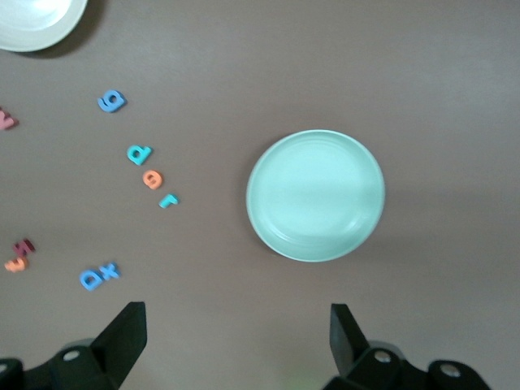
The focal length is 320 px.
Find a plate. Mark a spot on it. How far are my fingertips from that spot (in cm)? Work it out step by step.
Where the fingertips would meet: pixel (241, 310), depth ≈ 16.4 cm
Plate: pixel (314, 198), depth ≈ 47.8 cm
Ahead = object depth − fingertip depth = 47.8 − 16.4 = 31.4 cm
Right of the fingertips ≈ 9.1 cm
Down from the fingertips ≈ -5.6 cm
Total distance = √(ahead² + right² + down²) = √(31.4² + 9.1² + (-5.6)²) = 33.2 cm
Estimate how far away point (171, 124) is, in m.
0.45
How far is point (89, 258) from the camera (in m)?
0.50
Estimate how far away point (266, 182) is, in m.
0.47
